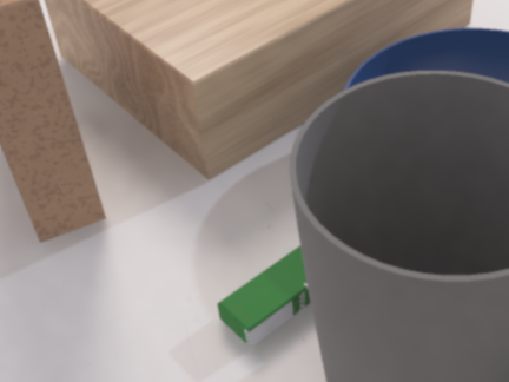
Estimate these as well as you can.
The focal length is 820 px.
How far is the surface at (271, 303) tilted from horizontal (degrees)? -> 2
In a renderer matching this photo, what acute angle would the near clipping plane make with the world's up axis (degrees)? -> 44
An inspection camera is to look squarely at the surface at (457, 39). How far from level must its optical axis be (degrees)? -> 5
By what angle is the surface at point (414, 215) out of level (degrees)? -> 85
